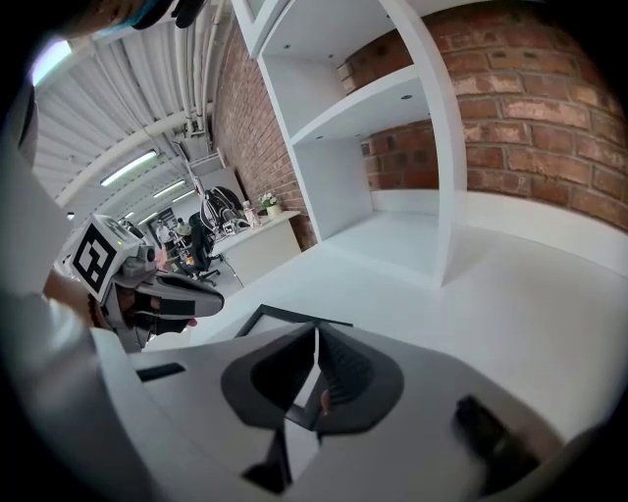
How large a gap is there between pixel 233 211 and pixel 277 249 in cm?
52.6

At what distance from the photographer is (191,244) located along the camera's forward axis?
1.768 metres

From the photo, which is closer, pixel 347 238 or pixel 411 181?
pixel 347 238

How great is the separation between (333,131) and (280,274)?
12.50 inches

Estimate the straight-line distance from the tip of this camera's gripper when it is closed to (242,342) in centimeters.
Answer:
5.3

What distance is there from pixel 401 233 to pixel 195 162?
313.8 centimetres

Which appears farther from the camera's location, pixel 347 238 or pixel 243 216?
pixel 243 216

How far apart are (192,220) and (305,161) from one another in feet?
7.631

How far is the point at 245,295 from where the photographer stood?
0.945 ft

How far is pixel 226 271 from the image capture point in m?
2.295

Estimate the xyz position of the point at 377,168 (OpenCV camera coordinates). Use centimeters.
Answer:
(20.7, -28.4, 45.9)

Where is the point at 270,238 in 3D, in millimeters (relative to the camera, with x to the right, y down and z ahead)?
(-303, -68, 921)

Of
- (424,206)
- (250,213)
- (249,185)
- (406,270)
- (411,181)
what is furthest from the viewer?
(249,185)

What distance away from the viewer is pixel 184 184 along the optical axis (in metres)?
2.952

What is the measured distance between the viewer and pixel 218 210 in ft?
3.416

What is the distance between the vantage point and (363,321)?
17.1 centimetres

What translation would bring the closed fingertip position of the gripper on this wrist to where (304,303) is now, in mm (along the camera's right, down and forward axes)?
(-14, 33, 121)

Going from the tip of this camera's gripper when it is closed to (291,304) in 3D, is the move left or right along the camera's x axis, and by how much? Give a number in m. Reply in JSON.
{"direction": "left", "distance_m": 0.035}

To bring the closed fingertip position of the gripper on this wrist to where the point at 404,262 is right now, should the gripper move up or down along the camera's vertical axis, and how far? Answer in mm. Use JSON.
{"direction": "up", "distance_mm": 32}

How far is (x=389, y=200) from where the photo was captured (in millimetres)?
406

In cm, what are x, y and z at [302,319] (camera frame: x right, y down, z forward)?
(-2.1, 9.5, 19.1)

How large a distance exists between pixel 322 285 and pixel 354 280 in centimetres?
5.6

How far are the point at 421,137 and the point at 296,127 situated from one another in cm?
33.5

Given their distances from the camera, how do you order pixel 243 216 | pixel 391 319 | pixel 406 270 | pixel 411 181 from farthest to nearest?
1. pixel 243 216
2. pixel 411 181
3. pixel 406 270
4. pixel 391 319

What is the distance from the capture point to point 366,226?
372 mm

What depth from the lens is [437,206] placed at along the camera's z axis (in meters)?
0.302

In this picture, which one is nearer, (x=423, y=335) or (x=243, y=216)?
(x=423, y=335)
